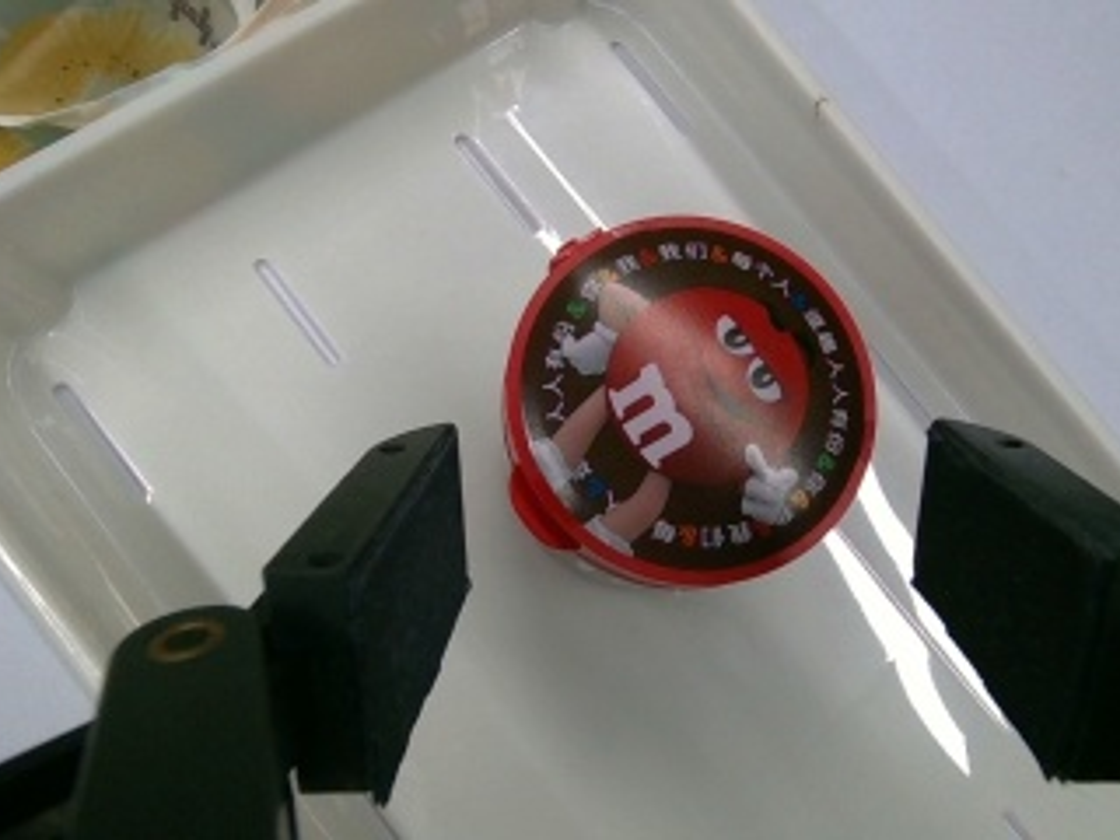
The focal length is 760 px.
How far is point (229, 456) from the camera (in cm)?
18.8
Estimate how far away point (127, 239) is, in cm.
18.9
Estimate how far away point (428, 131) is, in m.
0.212
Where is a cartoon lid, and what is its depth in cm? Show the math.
Pixel: (687, 407)
Opposite edges: (505, 402), (873, 402)
Size in pixels = 873 - 505 = 368 px
Physical size ~ 6.3 cm
Depth = focal length * physical size / size in pixels = 760 * 6.3 / 368 = 13.0 cm
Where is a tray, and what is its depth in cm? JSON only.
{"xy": [218, 295], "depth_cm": 19.5}
